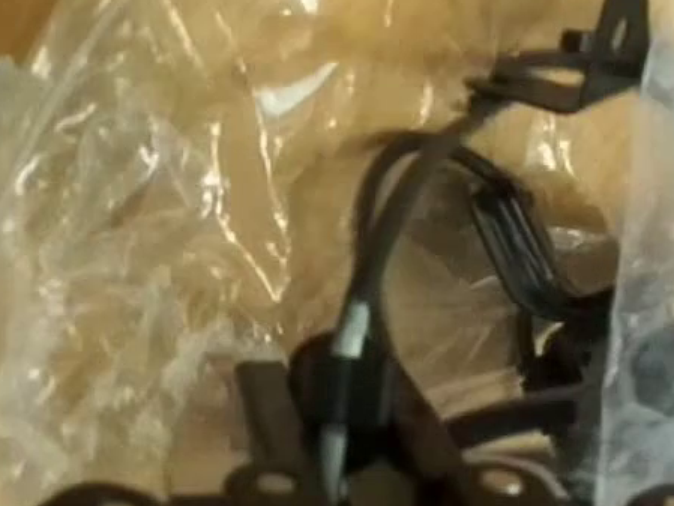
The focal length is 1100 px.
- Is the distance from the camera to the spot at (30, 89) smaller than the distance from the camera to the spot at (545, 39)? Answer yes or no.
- yes
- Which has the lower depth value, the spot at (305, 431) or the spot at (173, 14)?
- the spot at (305, 431)
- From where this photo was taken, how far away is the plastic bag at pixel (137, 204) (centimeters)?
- 22 centimeters
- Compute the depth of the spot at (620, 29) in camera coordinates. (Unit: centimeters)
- 24 centimeters
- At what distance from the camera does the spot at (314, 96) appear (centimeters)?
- 24 centimeters
